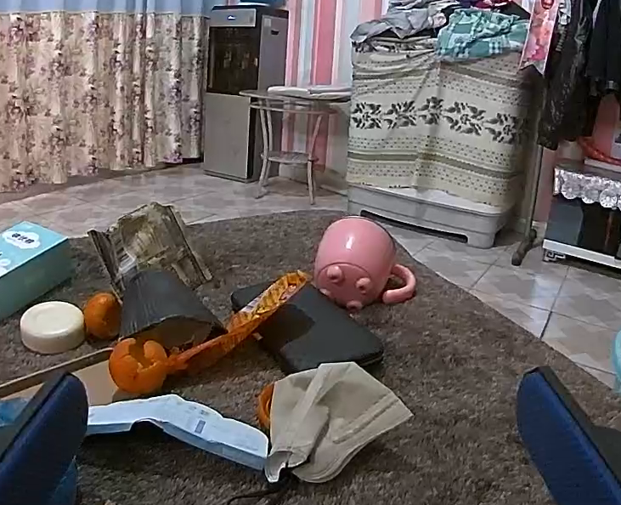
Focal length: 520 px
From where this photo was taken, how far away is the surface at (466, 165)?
Measured from the camera, the surface at (466, 165) is 2.16 metres away.
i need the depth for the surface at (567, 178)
The picture puts the surface at (567, 178) at a depth of 2.02 metres.
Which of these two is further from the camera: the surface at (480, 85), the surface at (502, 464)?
Between the surface at (480, 85) and the surface at (502, 464), the object deeper in the scene is the surface at (480, 85).
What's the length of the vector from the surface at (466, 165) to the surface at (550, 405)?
The distance of the surface at (466, 165) from the surface at (550, 405) is about 2.20 metres.
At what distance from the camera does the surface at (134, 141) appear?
The surface at (134, 141) is at a depth of 2.92 metres.
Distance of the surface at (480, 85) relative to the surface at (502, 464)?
In the real scene, the surface at (502, 464) and the surface at (480, 85) are separated by 1.99 metres, point to point.
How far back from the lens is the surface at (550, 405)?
The distance between the camera and the surface at (550, 405) comes out to 0.09 metres.
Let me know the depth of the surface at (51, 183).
Judging by eye, the surface at (51, 183) is 2.57 metres from the camera.
